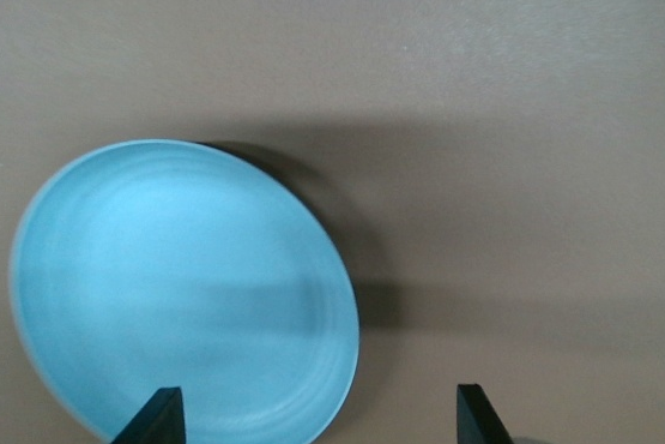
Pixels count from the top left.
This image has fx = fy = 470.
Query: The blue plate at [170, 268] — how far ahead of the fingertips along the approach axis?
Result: ~11.1 cm
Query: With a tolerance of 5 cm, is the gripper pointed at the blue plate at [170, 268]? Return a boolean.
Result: false
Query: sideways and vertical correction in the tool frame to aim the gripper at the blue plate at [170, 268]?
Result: left: 9.5 cm; up: 2.1 cm
